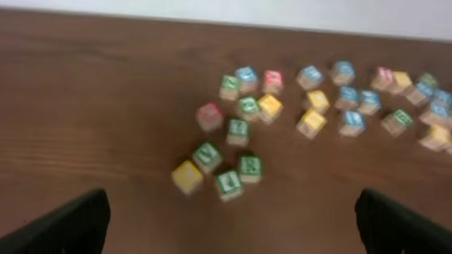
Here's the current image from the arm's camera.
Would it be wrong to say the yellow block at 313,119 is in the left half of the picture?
yes
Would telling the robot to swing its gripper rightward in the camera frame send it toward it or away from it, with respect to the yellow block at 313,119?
toward it
